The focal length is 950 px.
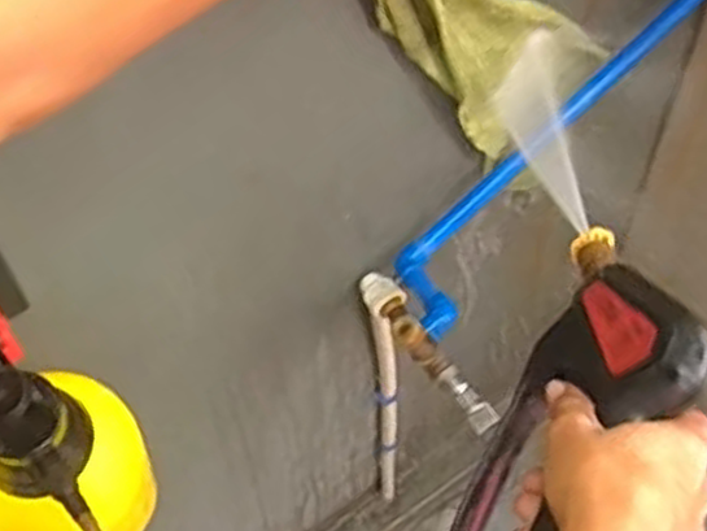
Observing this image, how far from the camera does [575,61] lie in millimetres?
974

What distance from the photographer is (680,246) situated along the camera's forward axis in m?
1.31

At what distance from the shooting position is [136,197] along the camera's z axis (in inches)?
27.19

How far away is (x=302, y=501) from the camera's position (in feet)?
4.48

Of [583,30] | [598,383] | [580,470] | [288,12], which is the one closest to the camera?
[580,470]

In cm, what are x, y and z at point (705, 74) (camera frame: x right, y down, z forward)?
(40.8, -22.2, 112.9)

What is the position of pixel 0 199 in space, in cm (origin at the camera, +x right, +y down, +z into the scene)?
(-23.3, -4.4, 61.5)

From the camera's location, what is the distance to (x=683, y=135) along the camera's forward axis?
3.962ft

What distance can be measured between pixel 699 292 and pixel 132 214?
88.9 cm

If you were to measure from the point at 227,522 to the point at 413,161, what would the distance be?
1.968 ft

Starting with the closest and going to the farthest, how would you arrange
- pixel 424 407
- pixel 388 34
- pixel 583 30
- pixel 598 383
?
pixel 598 383 < pixel 388 34 < pixel 583 30 < pixel 424 407

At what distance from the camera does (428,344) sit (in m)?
0.91

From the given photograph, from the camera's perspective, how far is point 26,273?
68.0cm

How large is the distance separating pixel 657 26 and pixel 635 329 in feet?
1.84

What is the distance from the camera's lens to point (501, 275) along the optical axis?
45.86 inches

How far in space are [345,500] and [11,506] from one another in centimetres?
83.1

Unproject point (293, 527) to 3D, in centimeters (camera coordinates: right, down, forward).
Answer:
(-8.9, 39.1, 141.5)

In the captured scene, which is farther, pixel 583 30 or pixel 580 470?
pixel 583 30

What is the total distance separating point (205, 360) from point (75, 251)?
28.2 centimetres

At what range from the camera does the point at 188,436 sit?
3.399 feet

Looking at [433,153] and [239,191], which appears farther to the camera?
[433,153]

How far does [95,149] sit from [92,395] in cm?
17.4

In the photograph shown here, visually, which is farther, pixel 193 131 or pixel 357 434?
pixel 357 434
